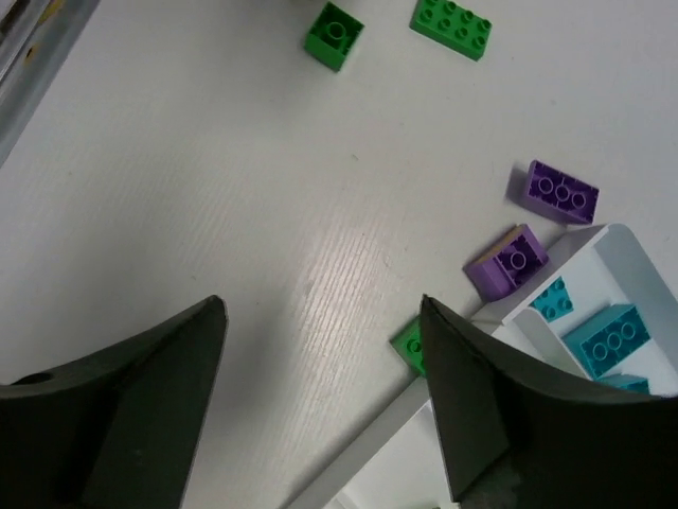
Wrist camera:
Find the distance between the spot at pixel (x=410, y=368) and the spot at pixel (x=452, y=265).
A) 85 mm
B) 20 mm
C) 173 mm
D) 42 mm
A
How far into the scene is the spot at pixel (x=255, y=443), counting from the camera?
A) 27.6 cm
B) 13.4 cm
A
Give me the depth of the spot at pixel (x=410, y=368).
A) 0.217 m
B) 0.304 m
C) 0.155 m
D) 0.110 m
B
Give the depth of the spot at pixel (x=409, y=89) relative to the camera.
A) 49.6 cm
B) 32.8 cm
B
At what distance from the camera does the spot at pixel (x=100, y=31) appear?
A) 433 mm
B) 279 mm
B
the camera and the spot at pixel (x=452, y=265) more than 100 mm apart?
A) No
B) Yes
B
